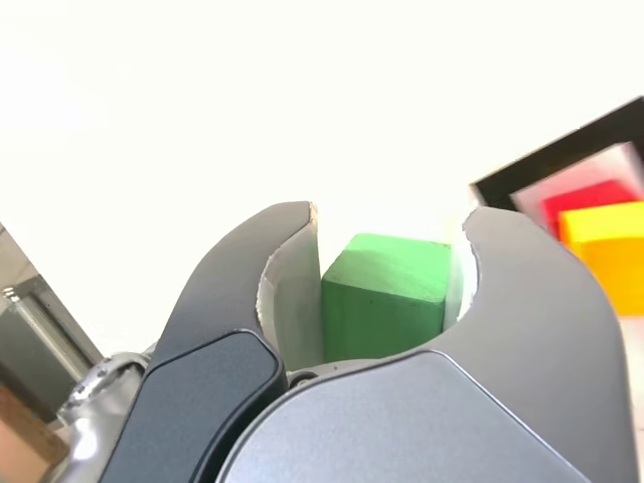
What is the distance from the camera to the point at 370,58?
0.808ft

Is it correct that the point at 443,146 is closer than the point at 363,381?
No

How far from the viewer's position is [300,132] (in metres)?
0.28

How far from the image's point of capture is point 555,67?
21.3cm

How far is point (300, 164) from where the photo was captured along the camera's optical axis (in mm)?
290

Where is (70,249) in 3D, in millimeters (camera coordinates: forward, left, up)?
(429, 273, -8)

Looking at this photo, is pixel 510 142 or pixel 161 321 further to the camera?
pixel 161 321

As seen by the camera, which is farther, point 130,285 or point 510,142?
point 130,285

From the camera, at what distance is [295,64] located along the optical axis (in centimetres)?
26.5

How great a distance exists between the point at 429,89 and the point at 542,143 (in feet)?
0.24

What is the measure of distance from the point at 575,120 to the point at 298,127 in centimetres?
17.1

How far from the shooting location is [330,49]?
25.3cm

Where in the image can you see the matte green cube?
(385, 292)

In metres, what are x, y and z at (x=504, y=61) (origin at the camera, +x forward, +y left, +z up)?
(0.221, -0.105, 0.102)

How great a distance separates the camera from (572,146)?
0.22m

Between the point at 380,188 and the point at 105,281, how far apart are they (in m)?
0.33

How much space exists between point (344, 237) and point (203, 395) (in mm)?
241

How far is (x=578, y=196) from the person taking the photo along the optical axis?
0.23 metres
